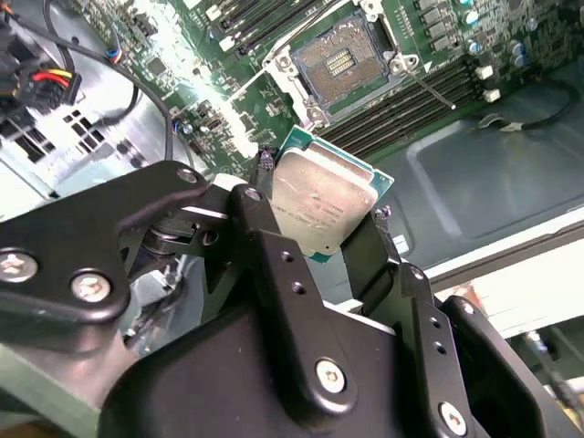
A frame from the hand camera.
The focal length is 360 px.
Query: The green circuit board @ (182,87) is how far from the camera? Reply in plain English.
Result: About 28.7 cm.
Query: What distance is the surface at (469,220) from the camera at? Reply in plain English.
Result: About 22.1 cm from the camera.
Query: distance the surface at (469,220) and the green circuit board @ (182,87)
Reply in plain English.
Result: Approximately 23.2 cm.
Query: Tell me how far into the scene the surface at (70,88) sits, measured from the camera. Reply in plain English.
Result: 25.1 cm, roughly.
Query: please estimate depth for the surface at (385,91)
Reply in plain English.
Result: Approximately 28.5 cm.
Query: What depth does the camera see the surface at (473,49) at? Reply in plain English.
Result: Approximately 25.9 cm.
